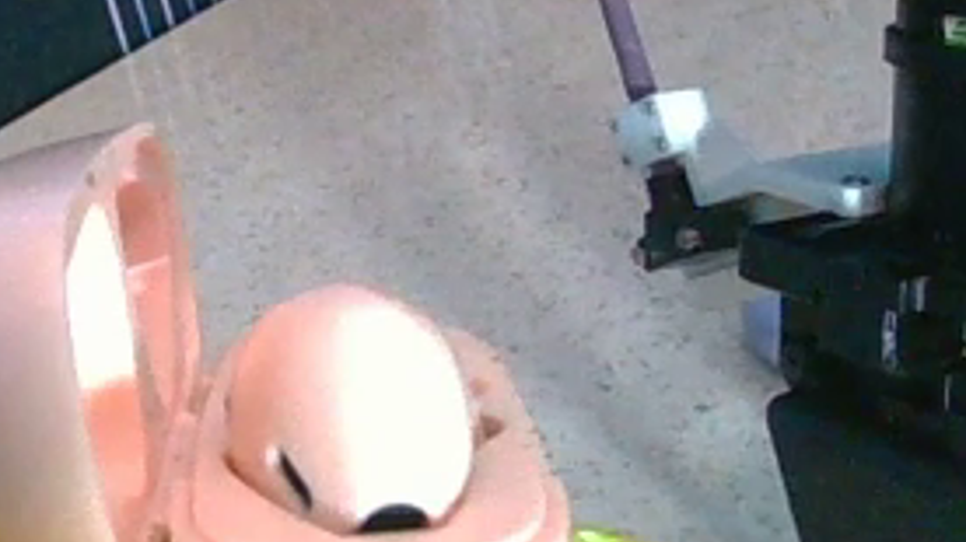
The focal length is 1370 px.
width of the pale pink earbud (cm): 1.2
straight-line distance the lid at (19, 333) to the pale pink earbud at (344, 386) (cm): 1.5
